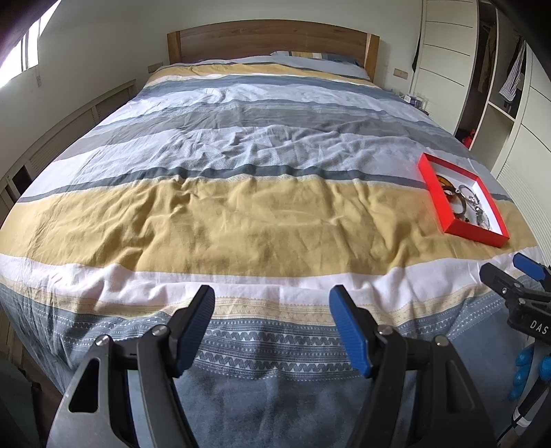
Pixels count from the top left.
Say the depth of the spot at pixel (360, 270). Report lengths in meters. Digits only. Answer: 0.220
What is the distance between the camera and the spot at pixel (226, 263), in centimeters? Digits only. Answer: 21.8
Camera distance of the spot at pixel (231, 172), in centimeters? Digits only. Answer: 32.9
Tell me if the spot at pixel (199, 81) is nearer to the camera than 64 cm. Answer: no
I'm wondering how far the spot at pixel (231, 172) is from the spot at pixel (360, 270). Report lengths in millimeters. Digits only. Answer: 241
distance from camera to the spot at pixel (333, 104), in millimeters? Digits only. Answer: 620
